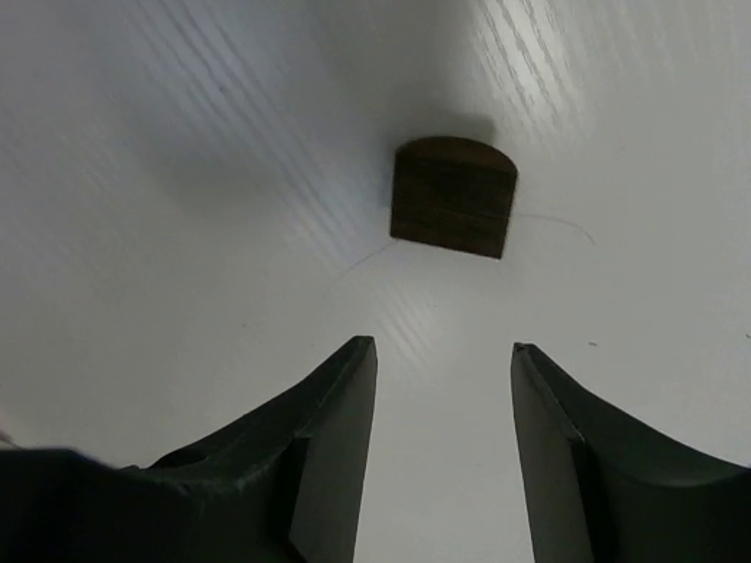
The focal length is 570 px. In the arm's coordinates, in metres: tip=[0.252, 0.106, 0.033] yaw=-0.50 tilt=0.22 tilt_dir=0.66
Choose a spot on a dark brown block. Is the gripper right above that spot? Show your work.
Dark brown block: at (453, 197)
Where the gripper would land: (425, 240)
Gap right in the image ≈ 0.008 m
Gap up in the image ≈ 0.024 m
Image right, in the arm's axes = (cos(yaw), sin(yaw)) = (cos(-0.50), sin(-0.50)) = (0.878, -0.479)
Image up, in the arm's axes = (-sin(yaw), cos(yaw)) = (0.479, 0.878)
Move = gap right × image right + gap up × image up = 0.008 × (0.878, -0.479) + 0.024 × (0.479, 0.878) = (0.019, 0.017) m
Target = tip + move = (0.252, 0.106) + (0.019, 0.017) = (0.271, 0.123) m
Length of the move = √(0.019² + 0.017²) = 0.025 m
Lined up (within 0.02 m)? 0.025 ≥ 0.02, so no
